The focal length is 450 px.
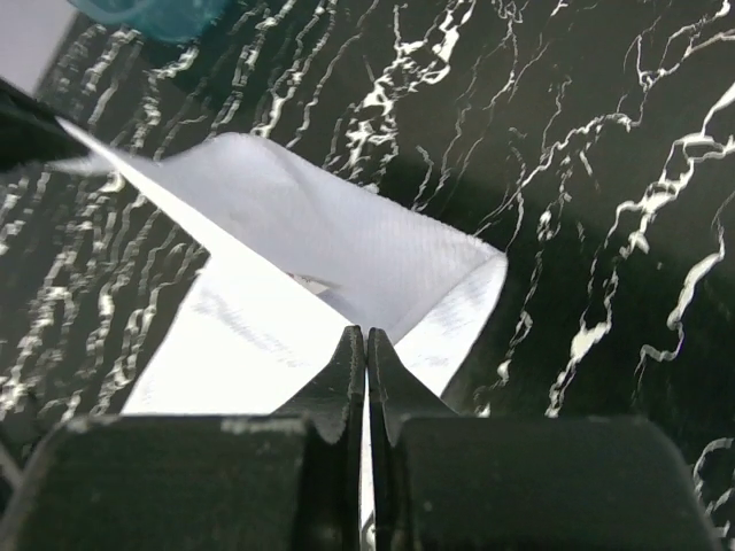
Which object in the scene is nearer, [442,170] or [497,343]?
[497,343]

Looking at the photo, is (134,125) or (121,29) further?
(121,29)

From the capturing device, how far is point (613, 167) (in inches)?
11.41

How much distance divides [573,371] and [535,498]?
0.27 meters

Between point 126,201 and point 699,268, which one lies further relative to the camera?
point 126,201

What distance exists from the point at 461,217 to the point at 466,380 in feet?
0.38

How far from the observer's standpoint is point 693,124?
277 millimetres

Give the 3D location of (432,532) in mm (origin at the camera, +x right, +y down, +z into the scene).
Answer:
(4, 17, 30)

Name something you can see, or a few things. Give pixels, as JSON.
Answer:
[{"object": "towel", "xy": [333, 247]}]

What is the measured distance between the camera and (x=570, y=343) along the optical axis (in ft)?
0.92

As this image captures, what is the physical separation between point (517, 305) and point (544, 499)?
0.913ft

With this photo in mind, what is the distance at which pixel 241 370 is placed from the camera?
35.4 cm

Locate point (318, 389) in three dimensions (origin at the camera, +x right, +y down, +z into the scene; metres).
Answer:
(-0.011, 0.022, 0.093)

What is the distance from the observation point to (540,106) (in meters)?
0.32

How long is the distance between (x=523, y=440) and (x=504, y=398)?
0.893ft

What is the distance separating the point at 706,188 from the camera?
0.876 ft

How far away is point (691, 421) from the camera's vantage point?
0.25m

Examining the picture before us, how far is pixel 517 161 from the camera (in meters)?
0.32
